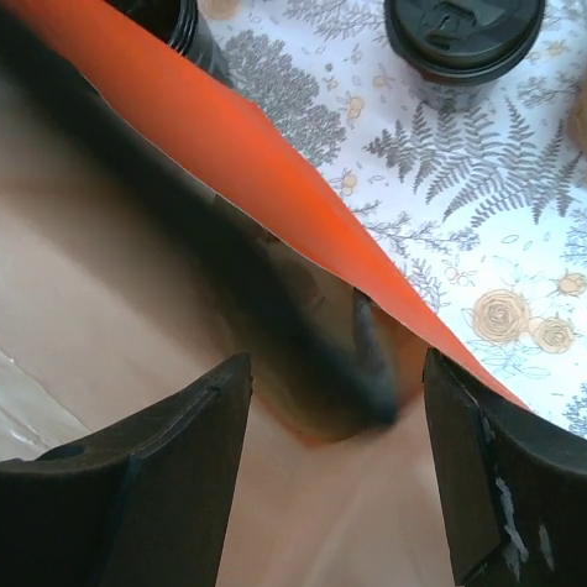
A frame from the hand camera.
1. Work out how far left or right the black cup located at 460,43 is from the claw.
That's 0.065 meters to the right.
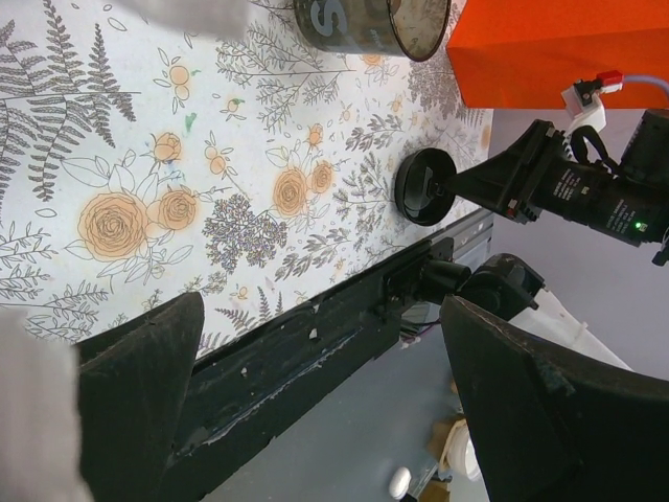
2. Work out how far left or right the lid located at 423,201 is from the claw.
That's 0.119 meters to the right.
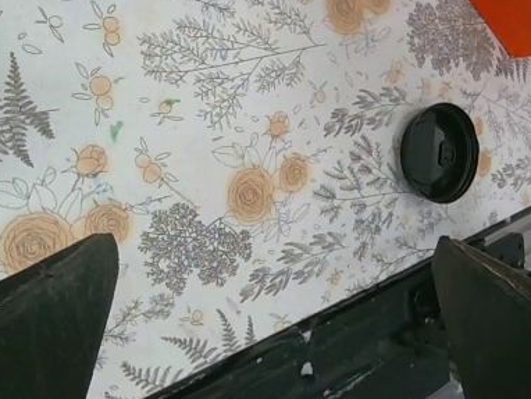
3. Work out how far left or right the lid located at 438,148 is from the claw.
That's 0.147 meters to the right.
